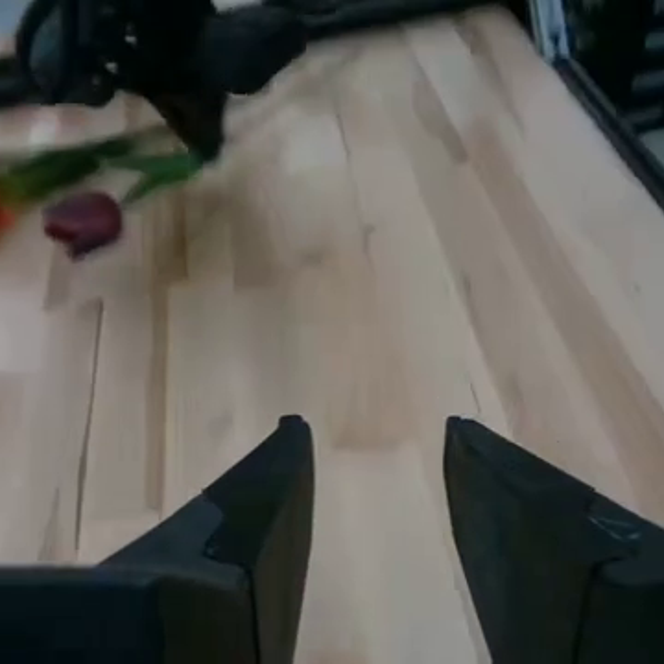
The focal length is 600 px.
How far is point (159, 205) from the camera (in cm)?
44.5
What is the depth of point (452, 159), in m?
0.433
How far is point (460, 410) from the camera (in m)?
0.308
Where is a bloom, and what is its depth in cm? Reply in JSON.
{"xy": [82, 220], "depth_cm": 41.8}
